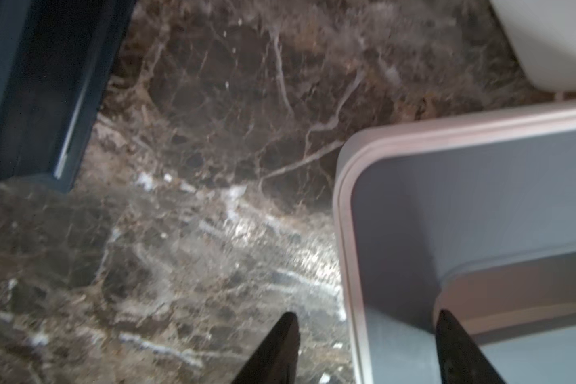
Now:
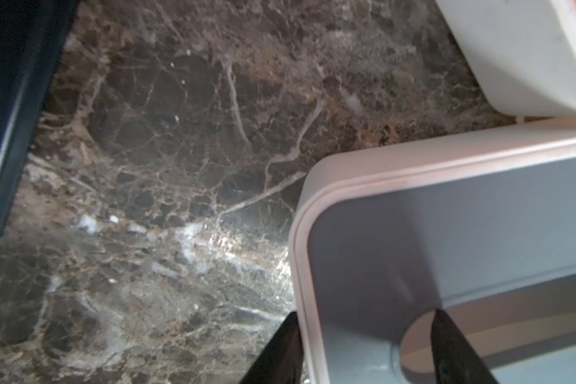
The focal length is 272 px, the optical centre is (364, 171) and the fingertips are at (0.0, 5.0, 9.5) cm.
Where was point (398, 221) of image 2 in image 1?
[438, 182]
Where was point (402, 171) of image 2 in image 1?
[444, 131]
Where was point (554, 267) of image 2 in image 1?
out of view
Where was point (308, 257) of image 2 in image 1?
[351, 211]
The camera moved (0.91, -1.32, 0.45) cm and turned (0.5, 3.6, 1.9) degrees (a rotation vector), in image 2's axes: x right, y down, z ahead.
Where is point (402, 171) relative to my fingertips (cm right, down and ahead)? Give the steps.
Match in image 1: (444, 131)
Lens distortion: small
With the camera's turn undone = (444, 131) rotated by (-0.5, -3.6, -1.9) degrees = (424, 132)
Disparity in y = 132 − 171 = -39 px
Pixels from centre = 132 − 171 = -39 px
Depth = (focal length × move down − pixels from centre × move ahead) ÷ disparity = (272 × (-1.32) − (-39) × 0.45) ÷ (-39) = (-359.04 − (-17.55)) ÷ (-39) = -341.49 ÷ (-39) = 8.8 cm
Right of the camera = (x − centre x) × depth ÷ focal length = (402 − 364) × 8.8 ÷ 272 = 1.2 cm
Down from the camera = (y − centre y) × depth ÷ focal length = (171 − 171) × 8.8 ÷ 272 = 0.0 cm
Offset = (right, down, depth) − fingertips = (1.2, 0.0, 8.8) − (0.0, 5.0, 9.5) = (1.2, -5.0, -0.7) cm
Would closing now pinch that exact spot? no
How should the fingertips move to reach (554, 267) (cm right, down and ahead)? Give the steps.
Match in image 1: out of view, so can't triangulate
Estimated depth ≈ 9.5 cm
Right of the camera ≈ 6.6 cm
Down from the camera ≈ 3.1 cm
Offset = (right, down, depth) − fingertips = (6.6, 3.1, 9.5) − (0.0, 5.0, 9.5) = (6.6, -1.9, 0.0) cm
Would closing now pinch that exact spot? no
